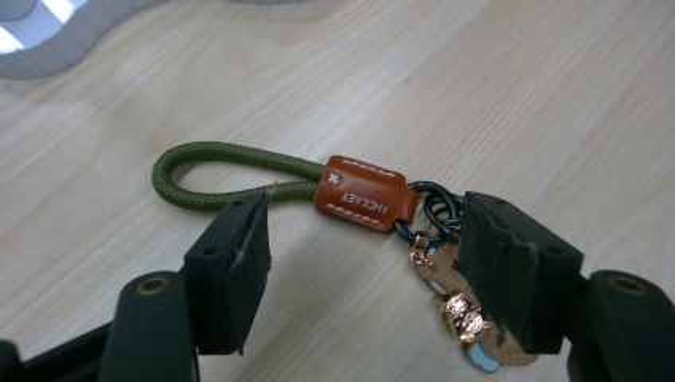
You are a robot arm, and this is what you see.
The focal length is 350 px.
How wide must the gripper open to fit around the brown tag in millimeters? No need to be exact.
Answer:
24
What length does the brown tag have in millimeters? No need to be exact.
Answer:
38
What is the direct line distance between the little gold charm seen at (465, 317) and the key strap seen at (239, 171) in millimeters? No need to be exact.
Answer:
104
